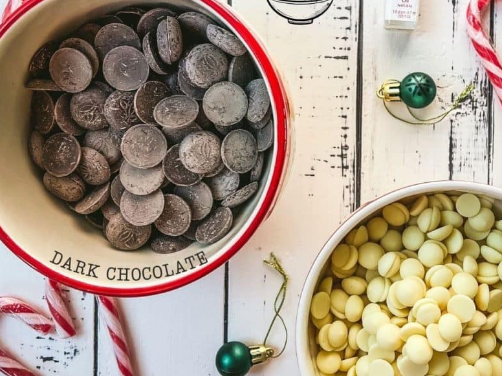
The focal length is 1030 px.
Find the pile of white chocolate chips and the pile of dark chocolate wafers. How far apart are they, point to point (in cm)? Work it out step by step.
Pile of white chocolate chips: pixel (436, 321), depth: about 49.0 cm
Pile of dark chocolate wafers: pixel (151, 125), depth: about 50.6 cm
Gap across the image: about 16.6 cm
Depth gap = 50.6 - 49.0 = 1.6 cm
Total distance = sqrt(gap across the image^2 + depth gap^2) = sqrt(16.6^2 + 1.6^2) = 16.7 cm
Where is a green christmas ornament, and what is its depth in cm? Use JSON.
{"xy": [253, 353], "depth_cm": 54.0}
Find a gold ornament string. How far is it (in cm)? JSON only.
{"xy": [277, 299], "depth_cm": 55.1}
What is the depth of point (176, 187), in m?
0.514
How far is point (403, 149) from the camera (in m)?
0.548
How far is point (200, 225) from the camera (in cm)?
50.4
